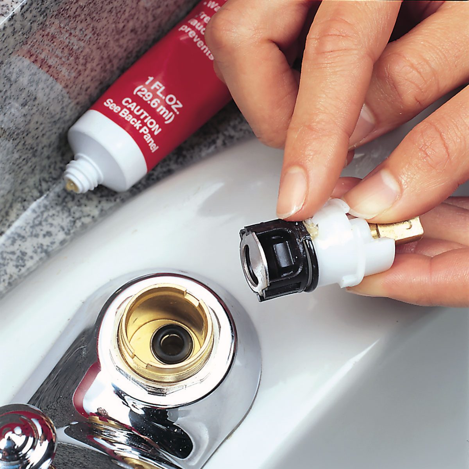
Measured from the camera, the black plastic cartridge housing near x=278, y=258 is 21.2 cm away.
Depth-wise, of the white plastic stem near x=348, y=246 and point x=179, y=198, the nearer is the white plastic stem near x=348, y=246.
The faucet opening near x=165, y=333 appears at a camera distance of 24.7 cm.
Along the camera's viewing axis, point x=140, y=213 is 27.8 cm out.
